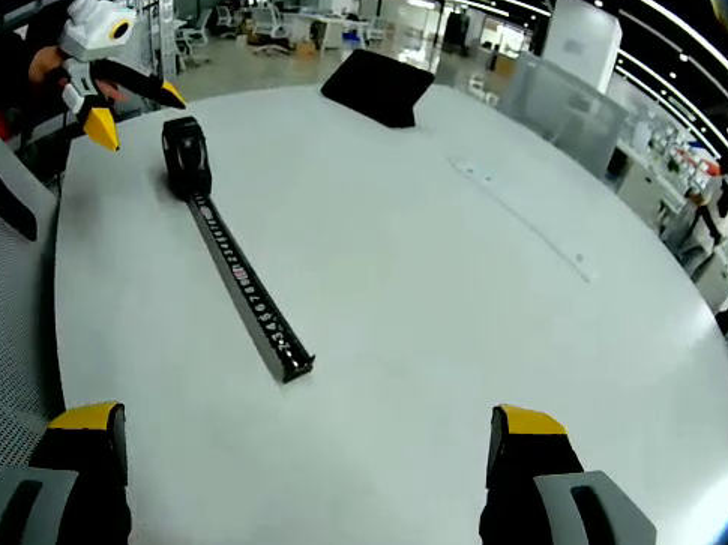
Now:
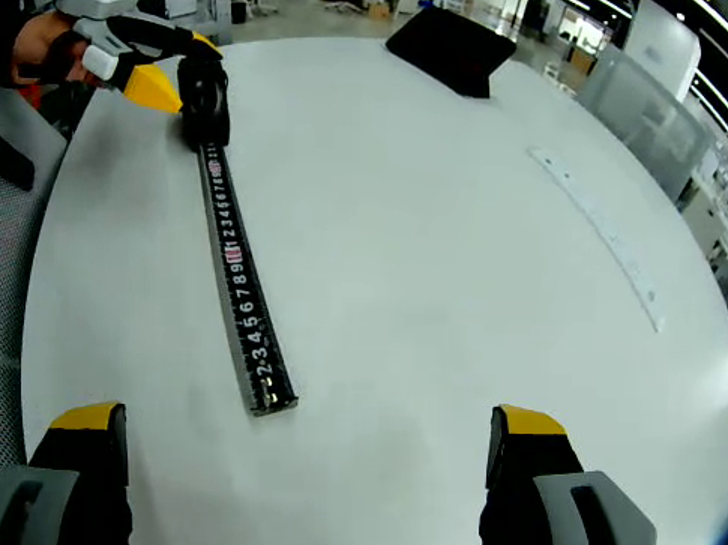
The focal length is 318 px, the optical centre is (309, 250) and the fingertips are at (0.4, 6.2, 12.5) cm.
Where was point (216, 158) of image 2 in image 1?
[205, 204]
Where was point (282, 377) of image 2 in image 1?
[299, 349]
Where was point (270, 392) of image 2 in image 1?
[292, 361]
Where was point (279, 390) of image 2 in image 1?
[298, 357]
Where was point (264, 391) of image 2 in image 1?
[287, 361]
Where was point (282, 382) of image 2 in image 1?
[300, 351]
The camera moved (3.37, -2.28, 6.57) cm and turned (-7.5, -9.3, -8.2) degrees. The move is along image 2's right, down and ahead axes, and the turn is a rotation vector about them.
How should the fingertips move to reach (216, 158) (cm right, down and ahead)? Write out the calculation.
Same point in image 1: (205, 204)
Lens distortion: small
Without the rotation = (205, 204) rotated by (7.5, 9.3, 8.2) degrees = (268, 152)
Disparity in x = 268 − 216 = 52 px
Pixels from centre = 268 − 309 = -41 px
Depth = (focal length × move right − pixels from centre × move ahead) ÷ disparity = (318 × 3.37 − (-41) × 6.57) ÷ 52 = (1071.66 − (-269.37)) ÷ 52 = 1341.03 ÷ 52 = 25.8 cm
Right of the camera ≈ -7.9 cm
Down from the camera ≈ -8.0 cm
From the fingertips = (right, down, depth) − fingertips = (-7.9, -8.0, 25.8) − (0.4, 6.2, 12.5) = (-8.3, -14.2, 13.3) cm
Is that point where the fingertips would close? no
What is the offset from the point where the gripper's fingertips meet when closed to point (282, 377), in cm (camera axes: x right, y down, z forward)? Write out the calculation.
Same point in image 1: (299, 349)
Lens distortion: small
Without the rotation = (299, 349) rotated by (7.5, 9.3, 8.2) degrees = (339, 307)
Disparity in y = 307 − 377 = -70 px
Pixels from centre = 307 − 250 = 57 px
Depth = (focal length × move down − pixels from centre × move ahead) ÷ disparity = (318 × (-2.28) − 57 × 6.57) ÷ (-70) = (-725.04 − 374.49) ÷ (-70) = -1099.53 ÷ (-70) = 15.7 cm
Right of the camera ≈ -1.4 cm
Down from the camera ≈ 6.6 cm
From the fingertips = (right, down, depth) − fingertips = (-1.4, 6.6, 15.7) − (0.4, 6.2, 12.5) = (-1.8, 0.4, 3.2) cm
Is that point where the fingertips would close? no
